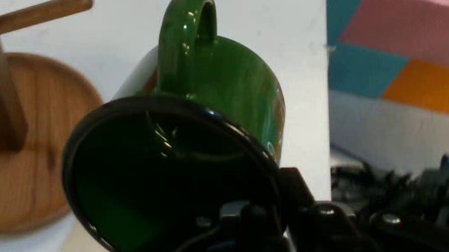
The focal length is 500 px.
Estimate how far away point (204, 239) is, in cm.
13.1
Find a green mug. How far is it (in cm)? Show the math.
Pixel: (183, 139)
Edge pixels: (111, 249), (257, 56)
Apparent size = sqrt((257 - 111)**2 + (249 - 56)**2) = 242 px
Actual size ~ 9.7 cm
Distance = focal length * actual size / apparent size = 500 * 9.7 / 242 = 20.0 cm
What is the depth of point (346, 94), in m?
1.082
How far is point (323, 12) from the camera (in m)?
0.497
